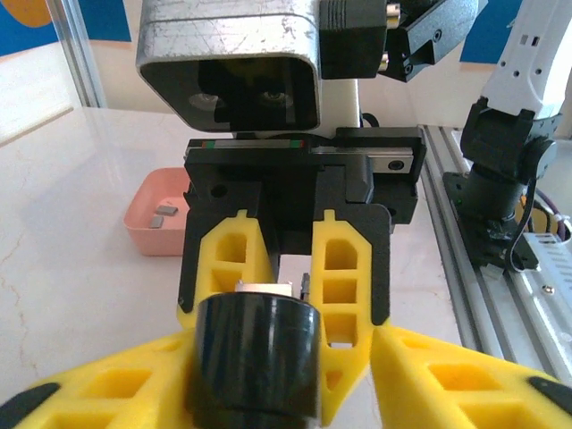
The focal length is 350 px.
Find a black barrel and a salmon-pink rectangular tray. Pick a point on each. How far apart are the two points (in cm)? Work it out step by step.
Black barrel: pixel (255, 375), depth ≈ 6.1 cm
Salmon-pink rectangular tray: pixel (164, 187), depth ≈ 46.1 cm
Offset across the image ≈ 16.8 cm
Depth offset = 46.1 - 6.1 = 40.0 cm
Total distance = sqrt(offset across the image^2 + depth offset^2) = sqrt(16.8^2 + 40.0^2) = 43.4 cm
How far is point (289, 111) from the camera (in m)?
0.095
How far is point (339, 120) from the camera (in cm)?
13.6
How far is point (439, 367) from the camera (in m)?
0.070
